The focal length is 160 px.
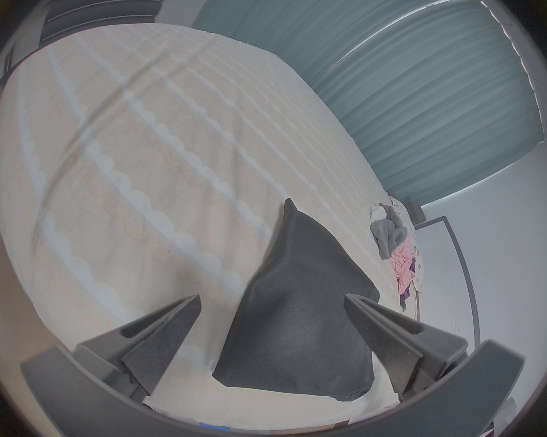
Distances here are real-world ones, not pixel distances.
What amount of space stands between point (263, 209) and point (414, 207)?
1.941 metres

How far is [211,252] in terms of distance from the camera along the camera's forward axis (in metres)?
0.144

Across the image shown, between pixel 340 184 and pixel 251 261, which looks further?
pixel 340 184

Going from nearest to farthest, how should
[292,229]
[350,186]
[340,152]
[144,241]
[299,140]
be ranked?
[144,241] → [292,229] → [299,140] → [350,186] → [340,152]

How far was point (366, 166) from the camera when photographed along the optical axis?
36.23 inches

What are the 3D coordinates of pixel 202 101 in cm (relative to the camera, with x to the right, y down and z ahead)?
(-11.4, -19.1, 20.6)

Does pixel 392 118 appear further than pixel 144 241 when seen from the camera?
Yes

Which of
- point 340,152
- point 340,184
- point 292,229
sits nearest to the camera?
point 292,229

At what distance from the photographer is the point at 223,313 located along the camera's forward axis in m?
0.126

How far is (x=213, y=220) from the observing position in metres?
0.158

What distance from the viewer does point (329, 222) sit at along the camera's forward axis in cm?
30.8

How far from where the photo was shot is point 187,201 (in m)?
0.146

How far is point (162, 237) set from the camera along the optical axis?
0.389 feet

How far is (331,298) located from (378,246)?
0.394m

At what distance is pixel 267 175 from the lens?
0.238m

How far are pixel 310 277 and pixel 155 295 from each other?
17.0 cm

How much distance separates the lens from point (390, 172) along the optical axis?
1.396 meters

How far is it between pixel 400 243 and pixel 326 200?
39.4 centimetres

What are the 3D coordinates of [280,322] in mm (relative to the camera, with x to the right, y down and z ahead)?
(7, 108, 144)

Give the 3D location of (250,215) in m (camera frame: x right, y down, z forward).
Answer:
(-0.028, -0.004, 0.191)

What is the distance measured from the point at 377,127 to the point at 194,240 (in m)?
1.699

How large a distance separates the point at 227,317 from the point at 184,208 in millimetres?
111

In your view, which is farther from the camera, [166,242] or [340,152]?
[340,152]
